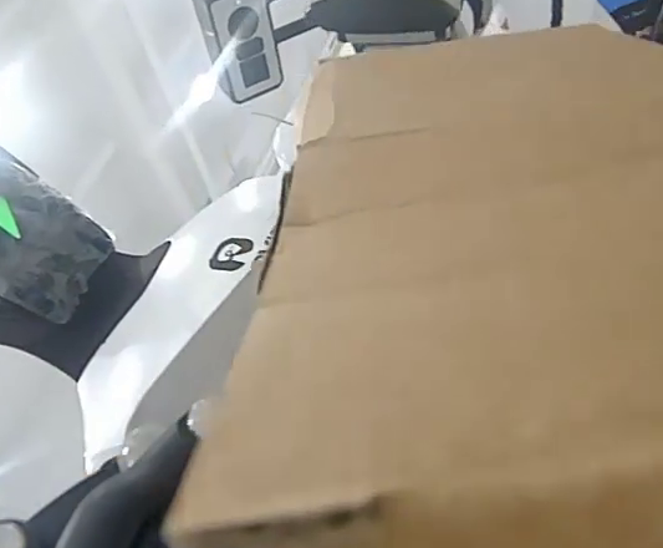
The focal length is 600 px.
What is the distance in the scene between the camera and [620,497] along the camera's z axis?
0.050m

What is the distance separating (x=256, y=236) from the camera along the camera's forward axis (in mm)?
441

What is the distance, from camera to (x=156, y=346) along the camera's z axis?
43.6cm

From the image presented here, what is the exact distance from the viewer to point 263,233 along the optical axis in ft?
1.438
